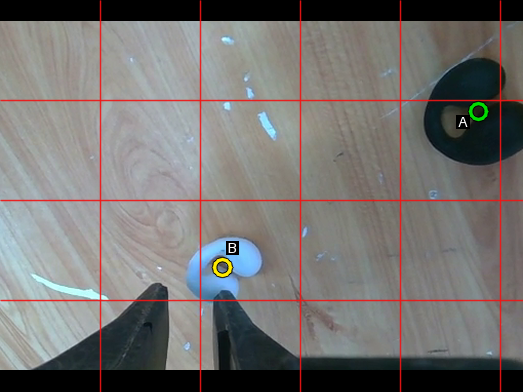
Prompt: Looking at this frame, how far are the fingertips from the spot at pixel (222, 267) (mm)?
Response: 19 mm.

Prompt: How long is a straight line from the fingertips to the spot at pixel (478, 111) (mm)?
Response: 99 mm.

